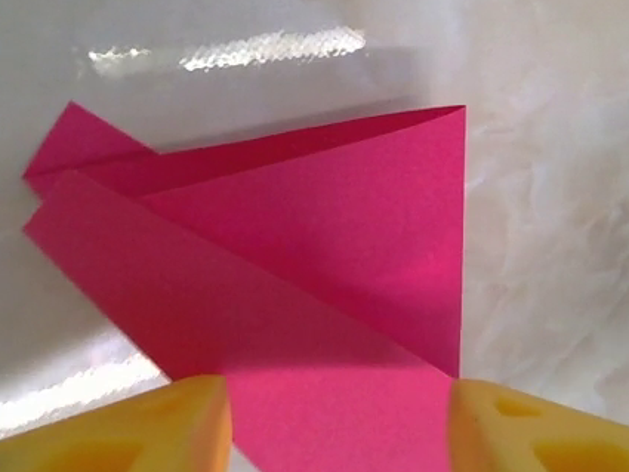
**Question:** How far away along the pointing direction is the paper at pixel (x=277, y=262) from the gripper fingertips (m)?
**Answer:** 0.006 metres

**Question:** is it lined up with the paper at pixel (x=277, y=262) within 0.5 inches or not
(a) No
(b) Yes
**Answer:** a

